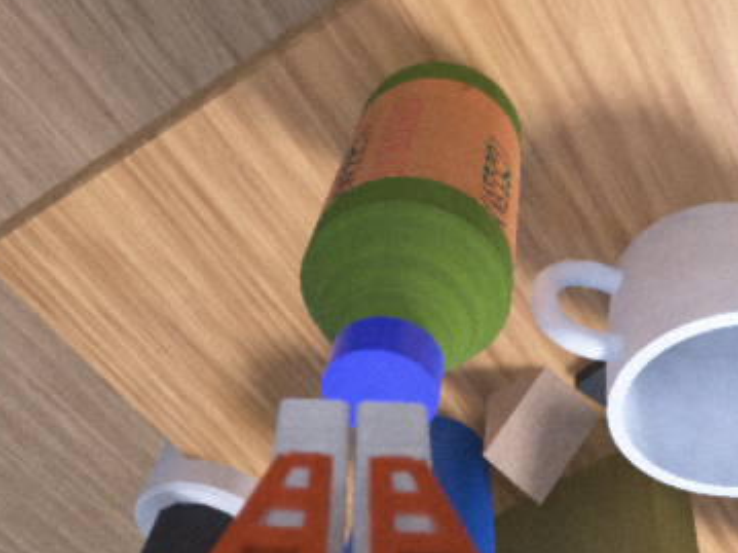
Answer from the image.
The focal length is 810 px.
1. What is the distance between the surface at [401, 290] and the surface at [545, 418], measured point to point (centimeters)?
18.7
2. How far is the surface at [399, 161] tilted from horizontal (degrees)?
90
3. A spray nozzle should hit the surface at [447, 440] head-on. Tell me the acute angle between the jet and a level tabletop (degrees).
8
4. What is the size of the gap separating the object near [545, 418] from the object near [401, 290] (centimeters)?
9.0
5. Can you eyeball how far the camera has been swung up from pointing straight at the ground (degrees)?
38
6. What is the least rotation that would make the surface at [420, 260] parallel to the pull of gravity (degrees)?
33
